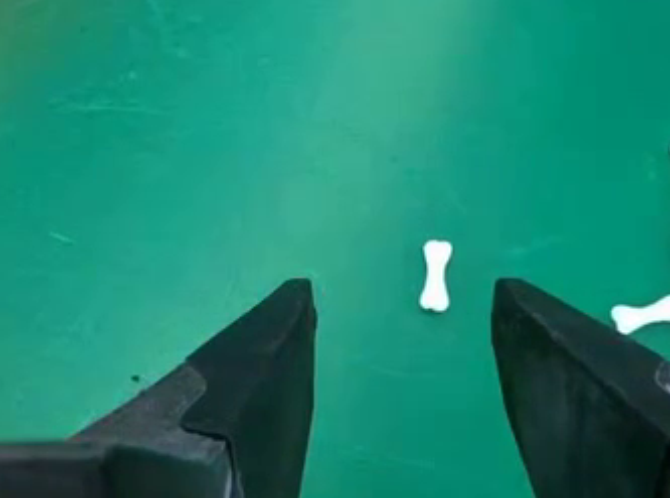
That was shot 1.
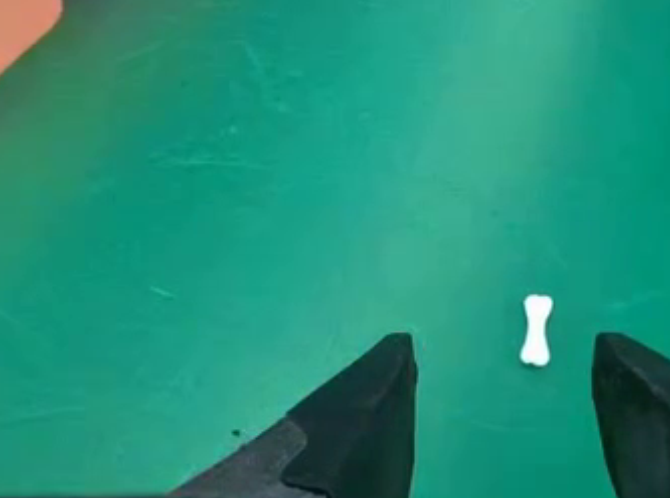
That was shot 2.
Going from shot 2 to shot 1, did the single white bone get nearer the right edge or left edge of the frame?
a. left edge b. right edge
a.
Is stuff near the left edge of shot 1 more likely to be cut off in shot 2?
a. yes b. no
b.
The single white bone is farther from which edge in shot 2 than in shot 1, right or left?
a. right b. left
b.
